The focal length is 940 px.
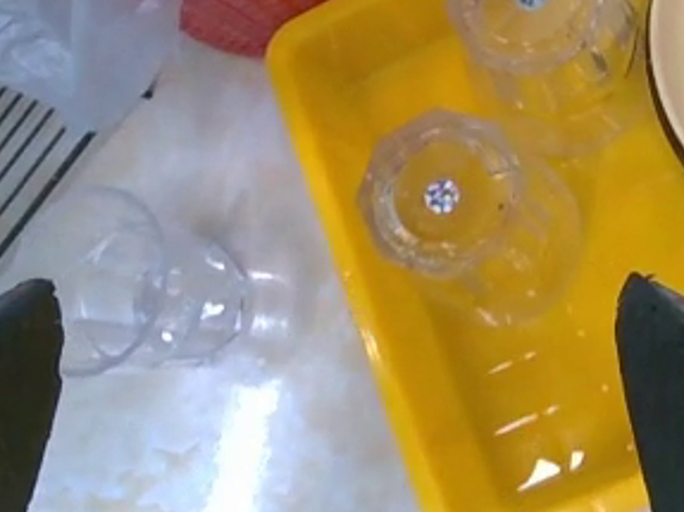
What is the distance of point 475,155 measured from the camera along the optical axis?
35.3cm

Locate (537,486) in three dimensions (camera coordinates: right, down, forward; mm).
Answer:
(84, 98, 407)

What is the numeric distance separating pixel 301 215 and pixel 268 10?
11.0 centimetres

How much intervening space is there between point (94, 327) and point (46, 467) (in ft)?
0.253

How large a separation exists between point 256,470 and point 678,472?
35.7cm

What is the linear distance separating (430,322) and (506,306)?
3.5 centimetres

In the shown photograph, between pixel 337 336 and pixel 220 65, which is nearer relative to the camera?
pixel 337 336

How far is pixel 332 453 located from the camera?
449 millimetres

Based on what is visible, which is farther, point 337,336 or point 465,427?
point 337,336

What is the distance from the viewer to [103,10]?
0.954 ft

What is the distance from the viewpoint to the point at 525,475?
411 millimetres

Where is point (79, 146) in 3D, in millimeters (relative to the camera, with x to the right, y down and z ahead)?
(-148, -63, 529)

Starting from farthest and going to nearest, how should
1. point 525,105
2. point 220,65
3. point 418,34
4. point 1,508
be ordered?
point 220,65
point 418,34
point 525,105
point 1,508

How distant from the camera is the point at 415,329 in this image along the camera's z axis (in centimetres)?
40.6

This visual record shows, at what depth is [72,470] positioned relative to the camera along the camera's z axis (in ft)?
1.647

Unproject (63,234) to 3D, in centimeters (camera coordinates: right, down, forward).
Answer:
(-15.7, -1.3, 53.1)

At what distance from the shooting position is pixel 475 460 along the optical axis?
395 millimetres

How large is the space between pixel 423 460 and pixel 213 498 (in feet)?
0.469

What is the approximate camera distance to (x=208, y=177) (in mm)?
502

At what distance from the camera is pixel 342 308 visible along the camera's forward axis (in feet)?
1.510

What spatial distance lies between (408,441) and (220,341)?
5.61 inches

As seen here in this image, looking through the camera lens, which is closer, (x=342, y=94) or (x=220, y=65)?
(x=342, y=94)

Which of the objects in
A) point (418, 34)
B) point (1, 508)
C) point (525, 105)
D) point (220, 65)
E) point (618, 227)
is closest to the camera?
point (1, 508)
